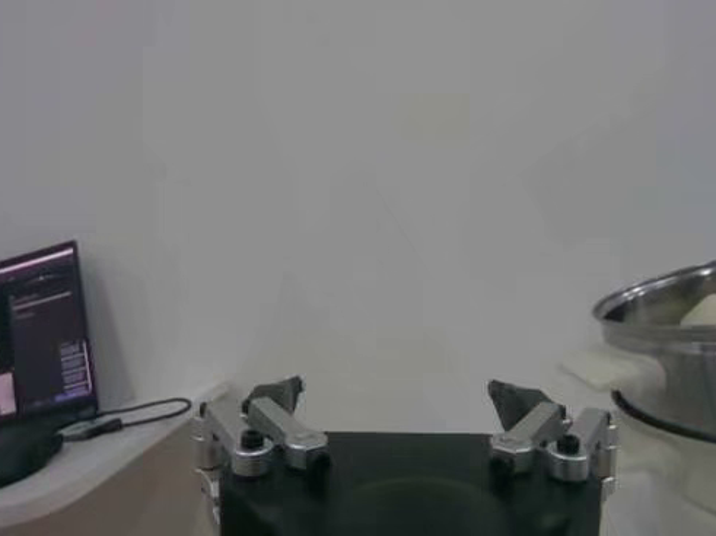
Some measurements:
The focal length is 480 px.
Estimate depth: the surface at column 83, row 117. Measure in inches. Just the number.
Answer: 29.2
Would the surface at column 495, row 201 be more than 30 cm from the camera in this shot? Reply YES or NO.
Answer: YES
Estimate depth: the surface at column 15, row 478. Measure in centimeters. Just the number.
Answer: 44.1
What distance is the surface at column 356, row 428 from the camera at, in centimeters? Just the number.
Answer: 68.9
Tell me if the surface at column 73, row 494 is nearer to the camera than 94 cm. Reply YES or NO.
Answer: YES
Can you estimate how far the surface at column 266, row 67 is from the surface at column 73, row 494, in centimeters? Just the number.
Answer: 57.1
